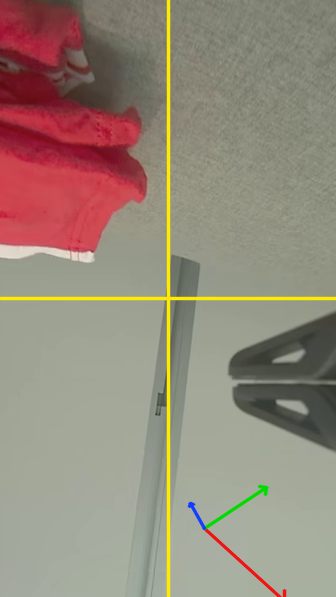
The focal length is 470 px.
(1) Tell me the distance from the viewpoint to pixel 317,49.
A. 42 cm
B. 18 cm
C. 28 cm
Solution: B. 18 cm
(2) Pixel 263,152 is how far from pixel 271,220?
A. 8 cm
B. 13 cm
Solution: A. 8 cm
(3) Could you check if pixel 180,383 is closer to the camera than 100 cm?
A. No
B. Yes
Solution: B. Yes
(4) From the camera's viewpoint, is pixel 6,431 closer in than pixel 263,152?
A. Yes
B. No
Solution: B. No
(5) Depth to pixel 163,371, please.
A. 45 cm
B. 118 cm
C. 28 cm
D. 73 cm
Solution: D. 73 cm
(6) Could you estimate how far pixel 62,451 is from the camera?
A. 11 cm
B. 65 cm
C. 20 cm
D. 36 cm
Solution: B. 65 cm
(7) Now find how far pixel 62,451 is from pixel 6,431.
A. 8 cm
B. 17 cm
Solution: A. 8 cm
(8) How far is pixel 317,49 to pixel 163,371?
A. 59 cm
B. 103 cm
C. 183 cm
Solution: A. 59 cm
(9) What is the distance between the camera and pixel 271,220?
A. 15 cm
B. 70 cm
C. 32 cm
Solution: C. 32 cm
